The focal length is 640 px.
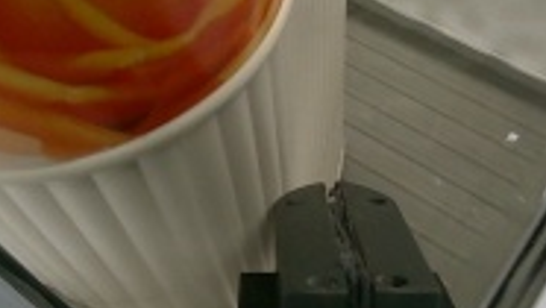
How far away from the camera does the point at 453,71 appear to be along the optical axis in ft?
0.696

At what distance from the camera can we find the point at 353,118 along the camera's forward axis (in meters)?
0.206

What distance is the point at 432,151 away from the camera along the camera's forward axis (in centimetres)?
19.8

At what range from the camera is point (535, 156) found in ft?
0.637

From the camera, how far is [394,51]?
218 mm

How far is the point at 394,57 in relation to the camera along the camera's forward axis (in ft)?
0.713

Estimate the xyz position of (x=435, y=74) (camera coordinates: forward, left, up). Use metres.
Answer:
(0.212, -0.054, 0.026)

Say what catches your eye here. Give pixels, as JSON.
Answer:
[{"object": "cream bottle", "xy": [139, 200]}]

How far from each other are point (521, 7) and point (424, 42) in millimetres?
35

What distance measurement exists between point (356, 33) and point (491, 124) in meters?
0.056

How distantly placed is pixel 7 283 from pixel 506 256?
143 mm

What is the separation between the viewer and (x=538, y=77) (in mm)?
207

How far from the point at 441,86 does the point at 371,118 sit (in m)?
0.026

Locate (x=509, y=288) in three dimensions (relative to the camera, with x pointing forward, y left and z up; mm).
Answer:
(173, -65, -37)

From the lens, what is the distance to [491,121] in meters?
0.202
